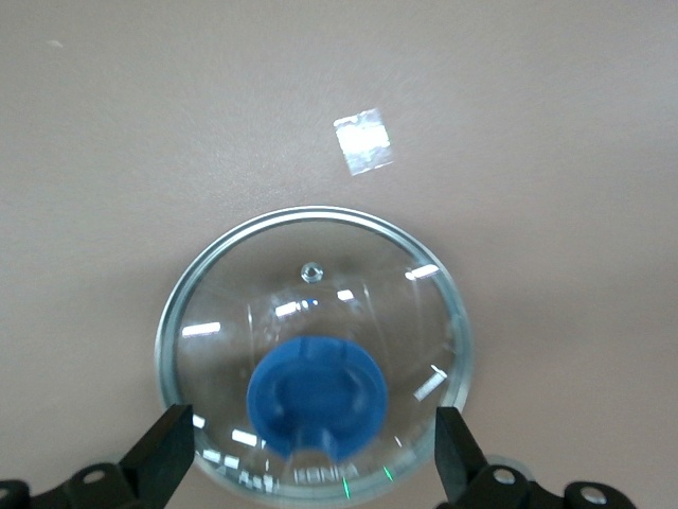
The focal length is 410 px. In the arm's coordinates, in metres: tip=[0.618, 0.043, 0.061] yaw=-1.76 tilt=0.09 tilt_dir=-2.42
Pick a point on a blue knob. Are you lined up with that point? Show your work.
Blue knob: pixel (318, 398)
Where the gripper would land: (315, 386)
Offset right in the image ≈ 0.001 m
Offset up in the image ≈ -0.005 m
Image right, in the arm's axes = (cos(yaw), sin(yaw)) = (cos(-1.76), sin(-1.76)) = (-0.188, -0.982)
Image up, in the arm's axes = (-sin(yaw), cos(yaw)) = (0.982, -0.188)
Move = offset right × image right + offset up × image up = 0.001 × (-0.188, -0.982) + (-0.005) × (0.982, -0.188) = (-0.005, 0.000) m
Target = tip + move = (0.618, 0.043) + (-0.005, 0.000) = (0.613, 0.043) m
Distance to move = √((-0.005)² + 0.000²) = 0.005 m
Lined up (within 0.02 m)? 0.005 < 0.02, so yes
